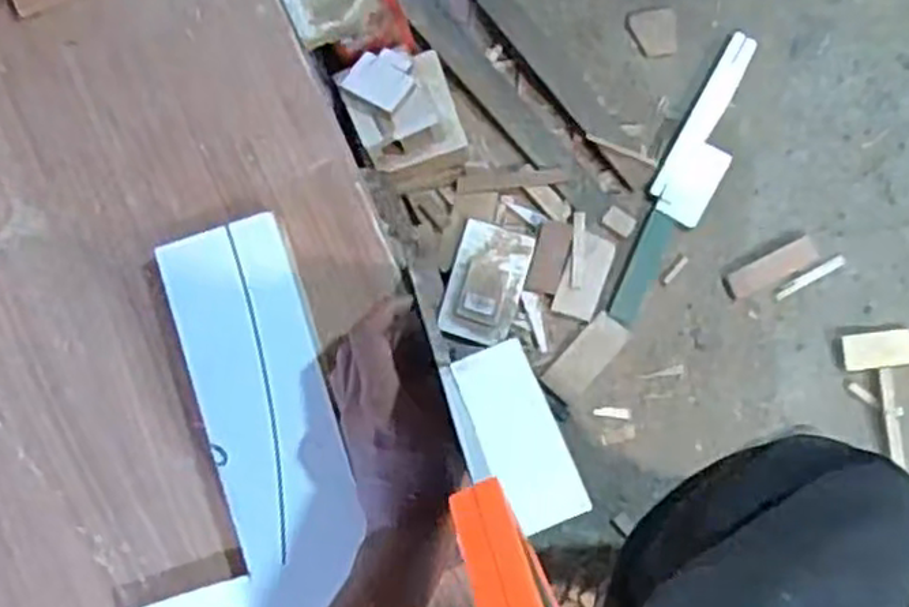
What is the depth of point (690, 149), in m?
1.260
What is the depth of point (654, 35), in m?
1.298
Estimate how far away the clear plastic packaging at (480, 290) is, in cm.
125.7
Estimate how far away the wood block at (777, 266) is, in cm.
128.1
